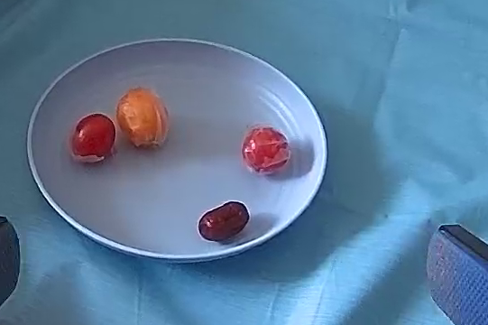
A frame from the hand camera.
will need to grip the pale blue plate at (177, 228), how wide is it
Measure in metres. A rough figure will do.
0.20 m
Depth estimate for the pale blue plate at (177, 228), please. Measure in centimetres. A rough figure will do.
41 cm
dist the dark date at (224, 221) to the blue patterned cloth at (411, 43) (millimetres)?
268 mm
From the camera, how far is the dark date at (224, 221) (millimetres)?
399 mm
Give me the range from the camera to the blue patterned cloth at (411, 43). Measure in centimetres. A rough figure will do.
58 cm
